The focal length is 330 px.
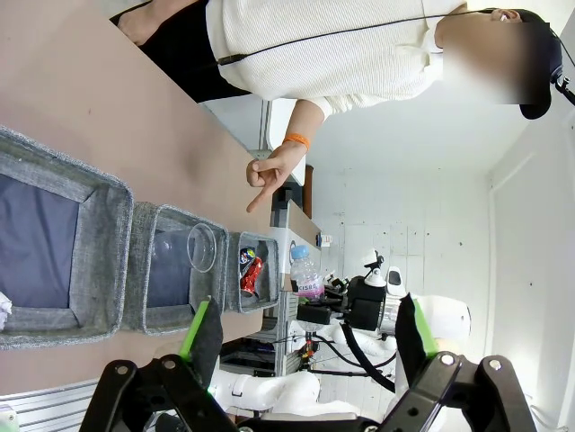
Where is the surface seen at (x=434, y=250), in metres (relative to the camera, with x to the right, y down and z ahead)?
(1.566, 0.332, 3.328)

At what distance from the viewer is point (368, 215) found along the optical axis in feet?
11.80

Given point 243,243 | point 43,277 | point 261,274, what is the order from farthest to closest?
point 261,274
point 243,243
point 43,277

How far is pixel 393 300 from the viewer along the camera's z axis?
549 millimetres

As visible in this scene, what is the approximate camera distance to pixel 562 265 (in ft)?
5.61

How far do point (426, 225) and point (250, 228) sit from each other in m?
2.84

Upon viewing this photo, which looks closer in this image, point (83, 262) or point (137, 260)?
point (83, 262)

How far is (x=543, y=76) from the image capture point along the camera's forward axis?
456 millimetres

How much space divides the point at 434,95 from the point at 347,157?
1.36m

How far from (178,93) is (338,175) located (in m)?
3.23

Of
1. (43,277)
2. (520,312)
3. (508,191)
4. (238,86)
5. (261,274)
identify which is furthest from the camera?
(508,191)

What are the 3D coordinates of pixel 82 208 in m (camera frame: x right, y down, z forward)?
(-0.316, -0.018, 0.424)

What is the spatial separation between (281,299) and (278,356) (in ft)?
1.24

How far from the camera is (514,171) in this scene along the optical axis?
8.409 feet

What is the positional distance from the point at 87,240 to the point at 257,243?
0.68 meters

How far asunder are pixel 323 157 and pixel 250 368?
229.3 centimetres

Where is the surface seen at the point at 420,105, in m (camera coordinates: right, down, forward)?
(1.013, -0.897, 2.325)

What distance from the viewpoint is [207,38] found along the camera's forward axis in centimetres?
64.8

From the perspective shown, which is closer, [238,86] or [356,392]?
[238,86]

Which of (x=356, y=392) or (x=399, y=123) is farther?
(x=356, y=392)

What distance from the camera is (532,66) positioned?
1.490 feet

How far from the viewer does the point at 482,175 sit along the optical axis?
10.785 feet

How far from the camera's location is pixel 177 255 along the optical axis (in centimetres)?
67.5
